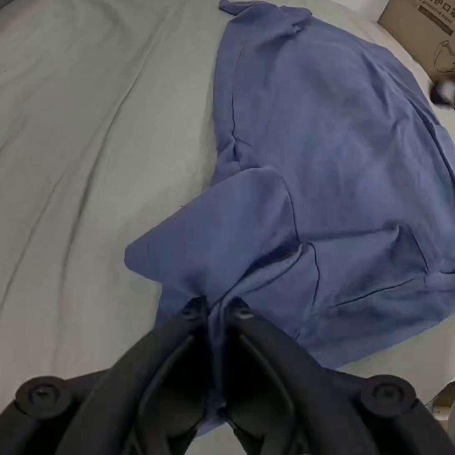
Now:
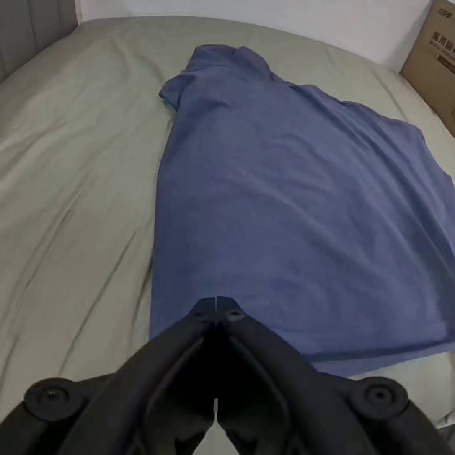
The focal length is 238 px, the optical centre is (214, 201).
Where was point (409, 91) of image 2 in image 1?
[388, 39]
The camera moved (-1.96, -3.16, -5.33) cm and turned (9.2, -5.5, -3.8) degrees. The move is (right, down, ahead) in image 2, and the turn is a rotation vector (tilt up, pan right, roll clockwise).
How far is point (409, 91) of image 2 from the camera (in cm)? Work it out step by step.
Same point in image 1: (388, 39)
Lens distortion: too large to triangulate
Depth ~ 68.2 cm
